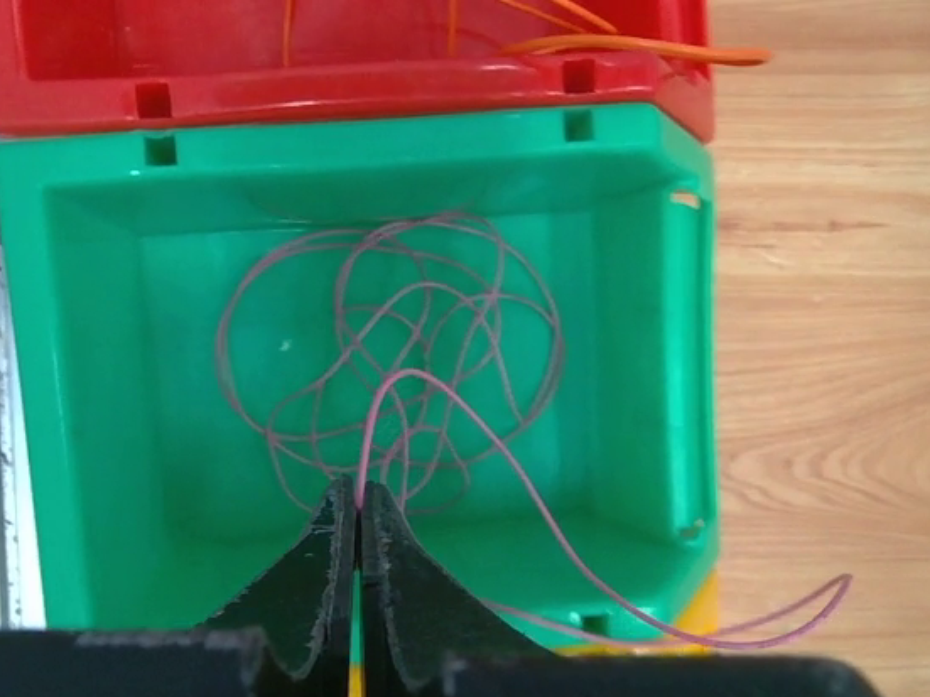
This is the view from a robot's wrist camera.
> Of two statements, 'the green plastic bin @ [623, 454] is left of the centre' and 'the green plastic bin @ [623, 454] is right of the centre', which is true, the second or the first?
the second
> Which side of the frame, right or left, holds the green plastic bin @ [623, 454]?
right
